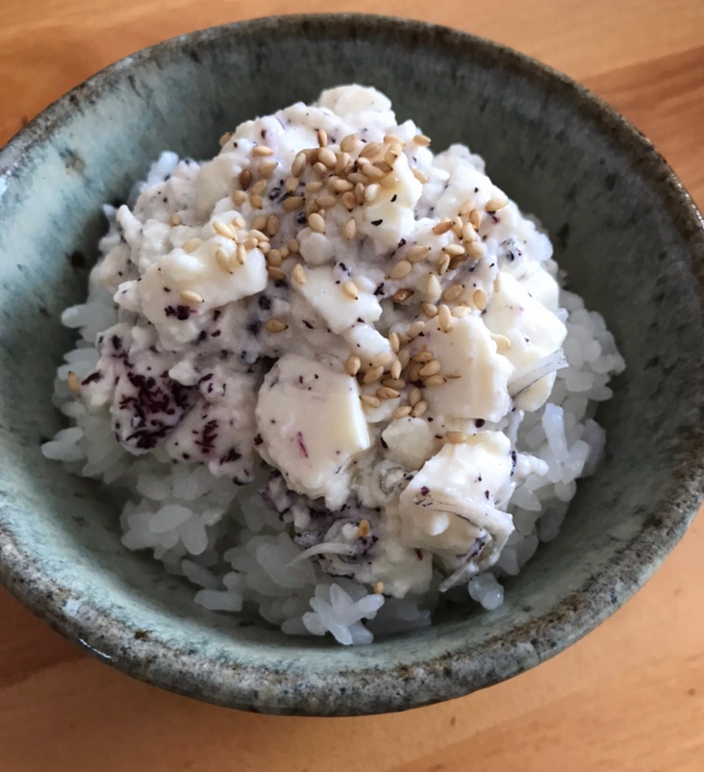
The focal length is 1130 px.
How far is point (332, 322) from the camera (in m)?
0.178
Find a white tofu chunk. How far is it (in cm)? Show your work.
Position in the image: (312, 425)
Opposite edges: (292, 354), (333, 508)
Size in pixels = √((333 − 292)² + (508 − 354)²) = 159 px
Physical size ≈ 2.5 cm
Distance from the camera = focal length × physical size ÷ size in pixels = 1130 × 2.5 ÷ 159 = 17.8 cm
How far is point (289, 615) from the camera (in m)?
0.191
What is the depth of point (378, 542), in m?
0.181
